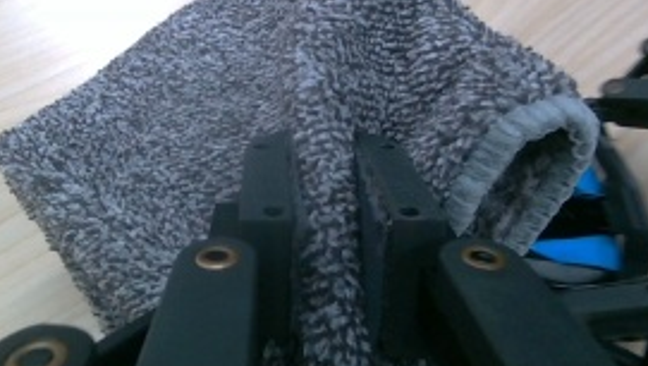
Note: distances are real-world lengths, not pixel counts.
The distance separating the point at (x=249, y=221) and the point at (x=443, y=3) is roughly seventy-one millimetres.
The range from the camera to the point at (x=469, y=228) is one hundred five millimetres.
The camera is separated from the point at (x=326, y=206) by eighty-one millimetres.
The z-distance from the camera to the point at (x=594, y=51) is two hundred ninety-two millimetres.
